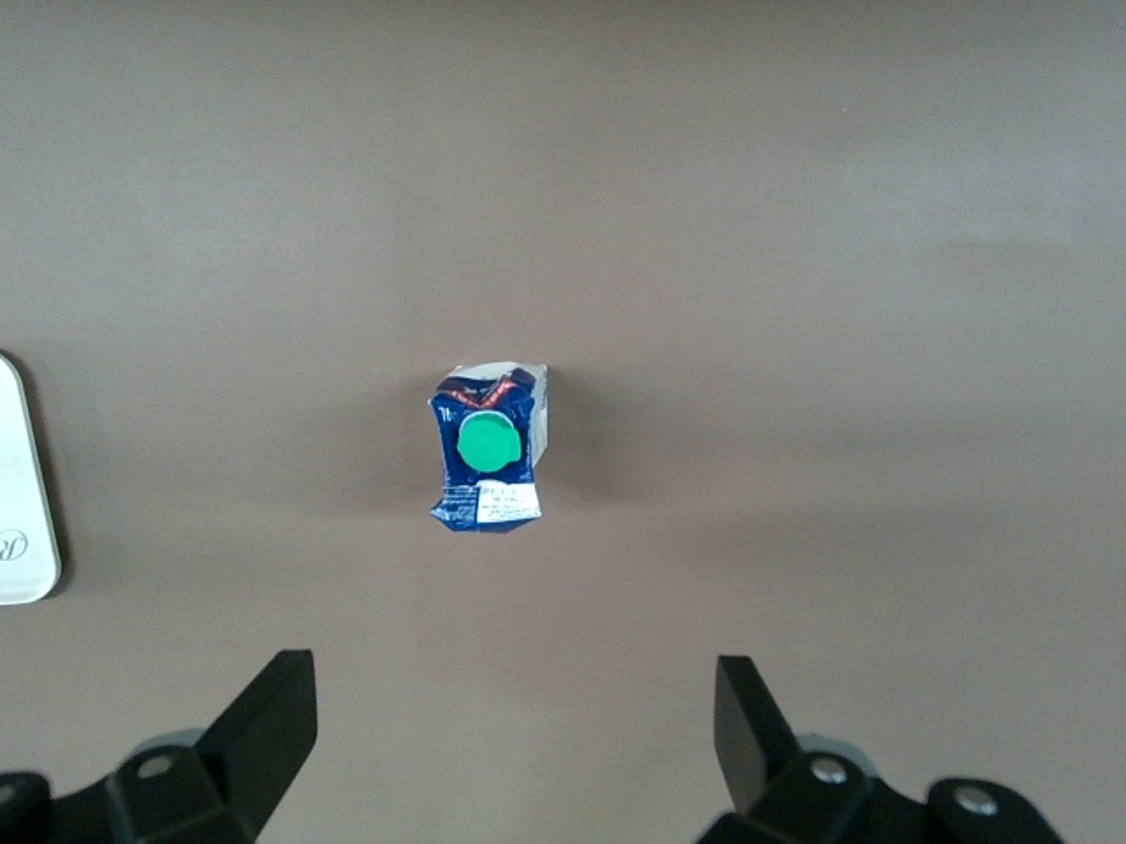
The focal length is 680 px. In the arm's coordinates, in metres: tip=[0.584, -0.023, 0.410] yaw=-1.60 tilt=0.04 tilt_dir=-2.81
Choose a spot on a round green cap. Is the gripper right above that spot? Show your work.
Round green cap: at (486, 438)
Where the gripper would land: (538, 472)
Gap right in the image: about -0.028 m
Gap up in the image: about 0.020 m
Image right, in the arm's axes = (cos(yaw), sin(yaw)) = (cos(-1.60), sin(-1.60)) = (-0.029, -1.000)
Image up, in the arm's axes = (-sin(yaw), cos(yaw)) = (1.000, -0.029)
Move = gap right * image right + gap up * image up = -0.028 * (-0.029, -1.000) + 0.020 * (1.000, -0.029) = (0.021, 0.027) m
Target = tip + move = (0.584, -0.023) + (0.021, 0.027) = (0.605, 0.004) m
Distance to move = sqrt(0.021^2 + 0.027^2) = 0.034 m
Lined up (within 0.02 m)? 0.034 >= 0.02, so no
